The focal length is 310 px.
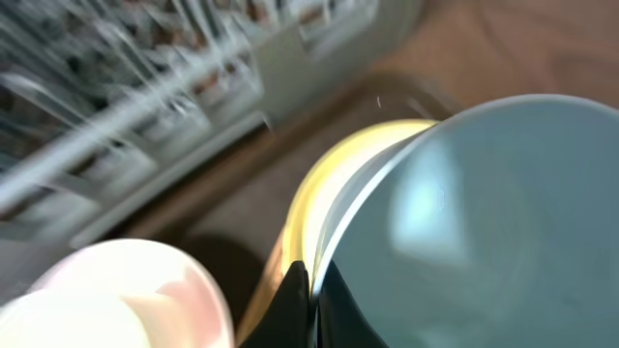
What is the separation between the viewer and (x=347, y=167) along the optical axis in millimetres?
222

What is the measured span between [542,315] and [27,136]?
1.114ft

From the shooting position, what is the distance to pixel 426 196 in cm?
12.1

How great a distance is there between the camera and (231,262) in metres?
0.218

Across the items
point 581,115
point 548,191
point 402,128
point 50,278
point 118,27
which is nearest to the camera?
point 581,115

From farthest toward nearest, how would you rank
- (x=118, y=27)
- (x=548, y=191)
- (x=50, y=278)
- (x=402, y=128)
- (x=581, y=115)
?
1. (x=118, y=27)
2. (x=402, y=128)
3. (x=50, y=278)
4. (x=548, y=191)
5. (x=581, y=115)

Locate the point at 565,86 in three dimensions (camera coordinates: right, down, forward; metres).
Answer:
(0.217, -0.072, 0.261)

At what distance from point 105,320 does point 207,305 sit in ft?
0.173

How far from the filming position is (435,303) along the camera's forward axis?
0.123 m

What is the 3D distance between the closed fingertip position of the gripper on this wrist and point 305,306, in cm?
3.1

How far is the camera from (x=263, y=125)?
0.231 meters

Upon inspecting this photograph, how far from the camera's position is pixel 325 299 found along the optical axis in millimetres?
68

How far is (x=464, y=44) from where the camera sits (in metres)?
0.273

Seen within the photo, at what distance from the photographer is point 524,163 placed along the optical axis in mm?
113

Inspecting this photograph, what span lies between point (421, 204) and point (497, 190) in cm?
3.0

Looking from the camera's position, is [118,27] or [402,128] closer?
[402,128]

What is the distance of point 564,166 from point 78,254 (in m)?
0.231

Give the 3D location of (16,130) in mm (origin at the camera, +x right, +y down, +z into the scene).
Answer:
(-223, -32, 239)

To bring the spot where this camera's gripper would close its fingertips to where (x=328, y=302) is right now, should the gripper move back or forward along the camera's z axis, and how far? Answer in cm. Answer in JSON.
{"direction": "back", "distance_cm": 2.8}

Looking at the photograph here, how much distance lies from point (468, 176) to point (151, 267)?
17.4cm

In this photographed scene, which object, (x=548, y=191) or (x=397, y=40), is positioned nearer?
(x=548, y=191)

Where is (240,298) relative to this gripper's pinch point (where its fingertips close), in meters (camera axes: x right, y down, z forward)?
(-0.045, 0.050, 0.117)

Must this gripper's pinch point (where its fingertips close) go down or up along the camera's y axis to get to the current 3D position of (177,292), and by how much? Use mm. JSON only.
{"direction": "down", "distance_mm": 35}

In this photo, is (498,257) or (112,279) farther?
(112,279)

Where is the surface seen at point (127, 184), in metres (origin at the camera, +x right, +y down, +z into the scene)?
(-0.105, 0.007, 0.183)

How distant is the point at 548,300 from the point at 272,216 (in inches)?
6.33

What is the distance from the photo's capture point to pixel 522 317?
12.3 cm
